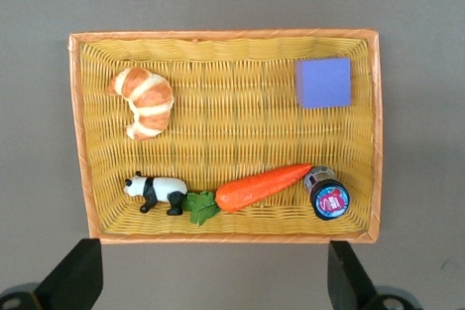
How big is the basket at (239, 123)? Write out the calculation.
True span ≈ 39.8 cm
Edges: (77, 136), (381, 135)
Apparent span = √((381 − 77)² + (136 − 135)²) = 304 px
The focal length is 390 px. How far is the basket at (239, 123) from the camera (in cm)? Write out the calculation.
Depth = focal length × true span ÷ apparent span = 390 × 39.8 ÷ 304 = 51.1 cm
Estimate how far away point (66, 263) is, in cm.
12.8
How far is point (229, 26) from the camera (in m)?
0.546
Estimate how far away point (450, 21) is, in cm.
54.2
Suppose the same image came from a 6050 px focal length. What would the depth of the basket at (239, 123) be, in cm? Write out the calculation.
Depth = focal length × true span ÷ apparent span = 6050 × 39.8 ÷ 304 = 792.1 cm
